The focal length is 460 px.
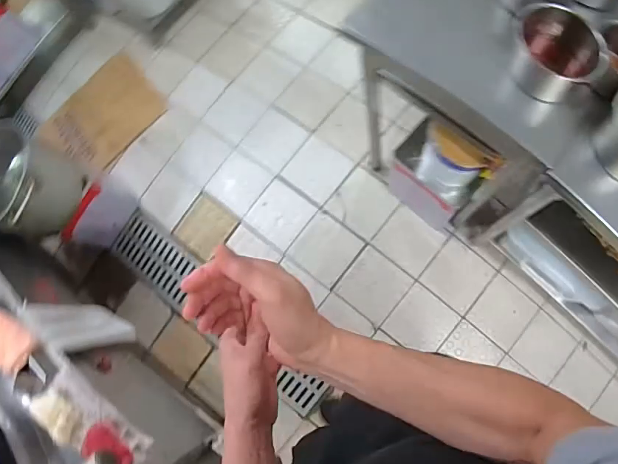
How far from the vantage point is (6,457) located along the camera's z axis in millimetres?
751

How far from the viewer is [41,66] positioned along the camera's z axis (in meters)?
1.713

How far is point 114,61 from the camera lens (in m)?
1.757

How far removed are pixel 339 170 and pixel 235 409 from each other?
1.206 metres

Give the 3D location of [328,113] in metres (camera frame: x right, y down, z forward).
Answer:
(0.067, -0.428, 1.602)

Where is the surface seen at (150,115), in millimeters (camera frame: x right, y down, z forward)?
(-631, -481, 1710)

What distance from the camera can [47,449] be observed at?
2.672 feet

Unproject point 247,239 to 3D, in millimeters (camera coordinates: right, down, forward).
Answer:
(-211, 22, 1567)

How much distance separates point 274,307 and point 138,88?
1.656 m

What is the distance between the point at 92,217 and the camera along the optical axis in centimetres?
164.2

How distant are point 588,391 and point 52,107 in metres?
2.479

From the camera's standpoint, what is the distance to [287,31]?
167.5 cm

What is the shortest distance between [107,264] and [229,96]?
30.69 inches

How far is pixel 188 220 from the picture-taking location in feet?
5.312

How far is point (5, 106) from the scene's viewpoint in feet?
5.552

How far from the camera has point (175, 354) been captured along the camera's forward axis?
154.5cm
